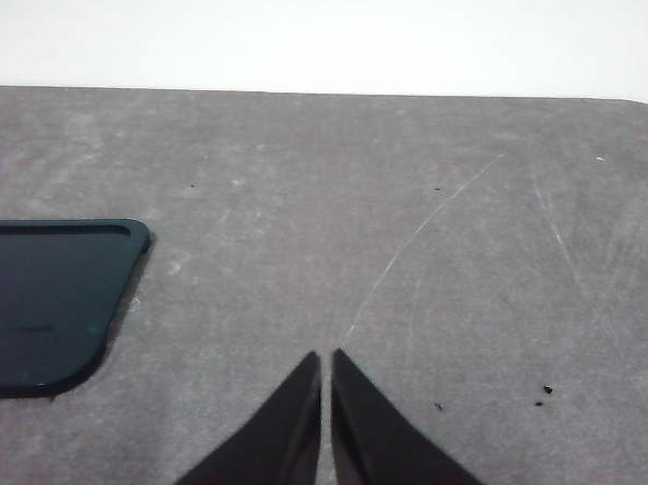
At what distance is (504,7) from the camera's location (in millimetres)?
641

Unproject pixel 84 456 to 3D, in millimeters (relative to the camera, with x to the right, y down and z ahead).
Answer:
(-107, 96, 222)

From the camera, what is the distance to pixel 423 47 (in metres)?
0.664

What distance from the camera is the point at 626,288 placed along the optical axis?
343mm

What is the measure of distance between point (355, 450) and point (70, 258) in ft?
1.031

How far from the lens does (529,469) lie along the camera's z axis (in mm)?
225

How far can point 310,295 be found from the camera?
0.324m

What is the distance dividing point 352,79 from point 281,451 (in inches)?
25.88

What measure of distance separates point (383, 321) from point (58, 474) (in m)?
0.184

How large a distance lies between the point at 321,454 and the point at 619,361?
18.2cm

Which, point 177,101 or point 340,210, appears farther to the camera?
point 177,101

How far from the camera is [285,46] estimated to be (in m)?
0.656

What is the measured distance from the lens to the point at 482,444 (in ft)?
0.771

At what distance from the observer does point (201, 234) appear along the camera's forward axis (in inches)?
14.96

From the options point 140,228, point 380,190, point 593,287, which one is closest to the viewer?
point 593,287

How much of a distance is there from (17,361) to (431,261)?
0.265 metres

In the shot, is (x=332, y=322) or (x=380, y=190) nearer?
(x=332, y=322)

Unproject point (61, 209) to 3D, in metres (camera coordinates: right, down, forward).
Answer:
(-0.213, -0.027, 0.403)

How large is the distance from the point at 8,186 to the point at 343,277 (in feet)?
1.012

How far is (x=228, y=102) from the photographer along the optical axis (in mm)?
642

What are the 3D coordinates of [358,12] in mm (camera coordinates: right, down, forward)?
(43, -293, 638)

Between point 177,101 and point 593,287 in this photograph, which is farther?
point 177,101

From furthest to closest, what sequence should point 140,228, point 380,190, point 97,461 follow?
point 380,190 → point 140,228 → point 97,461
